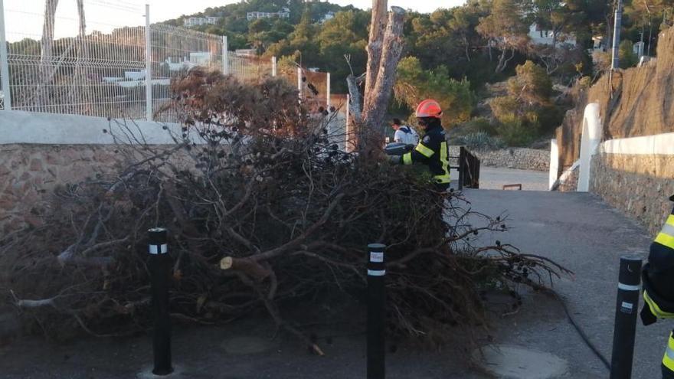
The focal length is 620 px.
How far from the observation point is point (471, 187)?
57.2ft

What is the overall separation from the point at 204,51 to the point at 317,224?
6654 mm

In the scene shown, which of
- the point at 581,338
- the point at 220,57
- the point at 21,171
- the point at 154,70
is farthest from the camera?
the point at 220,57

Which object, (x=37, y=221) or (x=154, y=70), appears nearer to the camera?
(x=37, y=221)

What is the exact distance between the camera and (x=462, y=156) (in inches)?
631

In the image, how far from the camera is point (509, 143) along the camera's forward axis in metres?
46.9

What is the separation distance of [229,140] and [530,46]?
201ft

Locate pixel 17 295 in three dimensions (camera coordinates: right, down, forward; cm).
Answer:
(-234, 77, 455)

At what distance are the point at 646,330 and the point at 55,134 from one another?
5.88 metres

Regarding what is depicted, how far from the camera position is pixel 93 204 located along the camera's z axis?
16.0 feet

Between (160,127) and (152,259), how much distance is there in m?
4.91

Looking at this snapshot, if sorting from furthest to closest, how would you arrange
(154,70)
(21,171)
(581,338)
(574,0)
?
(574,0), (154,70), (21,171), (581,338)

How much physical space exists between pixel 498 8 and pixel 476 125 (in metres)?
17.8

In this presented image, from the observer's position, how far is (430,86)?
4247 centimetres

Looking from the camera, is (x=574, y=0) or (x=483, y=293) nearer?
(x=483, y=293)

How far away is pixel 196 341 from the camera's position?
469 centimetres

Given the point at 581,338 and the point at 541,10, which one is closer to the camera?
the point at 581,338

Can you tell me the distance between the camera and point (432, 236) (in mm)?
4730

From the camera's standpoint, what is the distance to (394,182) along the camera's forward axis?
487 cm

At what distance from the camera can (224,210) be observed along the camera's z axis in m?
4.50

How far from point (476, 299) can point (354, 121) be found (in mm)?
2241

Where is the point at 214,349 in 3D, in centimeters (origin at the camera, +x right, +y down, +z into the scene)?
(-90, 117, 456)

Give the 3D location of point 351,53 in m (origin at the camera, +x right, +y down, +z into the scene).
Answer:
(0.98, -8.89, 40.88)
